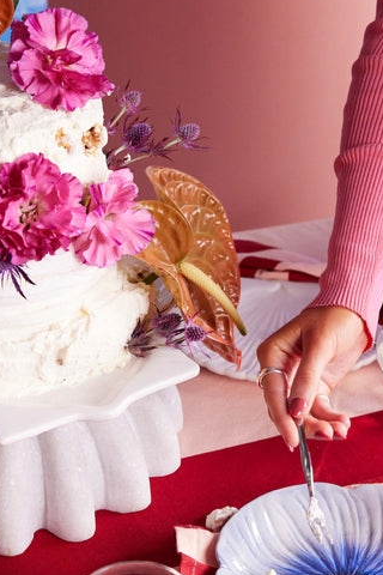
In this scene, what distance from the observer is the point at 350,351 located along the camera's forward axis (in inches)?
44.0

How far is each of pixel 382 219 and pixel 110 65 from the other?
1567 millimetres

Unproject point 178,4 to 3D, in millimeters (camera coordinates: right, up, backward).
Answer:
(-30, 697, -2539)

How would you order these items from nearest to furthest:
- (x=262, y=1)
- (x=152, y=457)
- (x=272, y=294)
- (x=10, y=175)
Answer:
1. (x=10, y=175)
2. (x=152, y=457)
3. (x=272, y=294)
4. (x=262, y=1)

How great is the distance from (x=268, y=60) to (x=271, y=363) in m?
1.78

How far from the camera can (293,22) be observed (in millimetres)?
2681

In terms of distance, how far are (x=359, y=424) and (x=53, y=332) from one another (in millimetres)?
383

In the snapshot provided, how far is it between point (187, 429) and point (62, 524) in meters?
0.20

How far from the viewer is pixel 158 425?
3.38 ft

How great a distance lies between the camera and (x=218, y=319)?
108 centimetres

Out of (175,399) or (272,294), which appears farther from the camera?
(272,294)

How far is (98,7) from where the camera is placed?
2484 mm

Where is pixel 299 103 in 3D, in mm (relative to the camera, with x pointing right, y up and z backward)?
(294, 500, -2785)

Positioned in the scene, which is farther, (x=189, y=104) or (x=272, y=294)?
(x=189, y=104)

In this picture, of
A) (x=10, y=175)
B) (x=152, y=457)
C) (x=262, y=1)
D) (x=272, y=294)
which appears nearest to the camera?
(x=10, y=175)

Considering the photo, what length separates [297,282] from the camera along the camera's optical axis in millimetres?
1357

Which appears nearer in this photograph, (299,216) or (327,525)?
(327,525)

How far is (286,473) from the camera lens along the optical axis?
3.44 feet

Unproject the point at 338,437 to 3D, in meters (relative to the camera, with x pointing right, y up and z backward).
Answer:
(0.15, -0.16, -1.07)

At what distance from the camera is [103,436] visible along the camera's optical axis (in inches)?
39.0

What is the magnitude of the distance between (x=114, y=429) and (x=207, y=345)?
0.60 feet

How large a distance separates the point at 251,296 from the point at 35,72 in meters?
0.51

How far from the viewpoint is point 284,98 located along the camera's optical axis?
9.08 ft
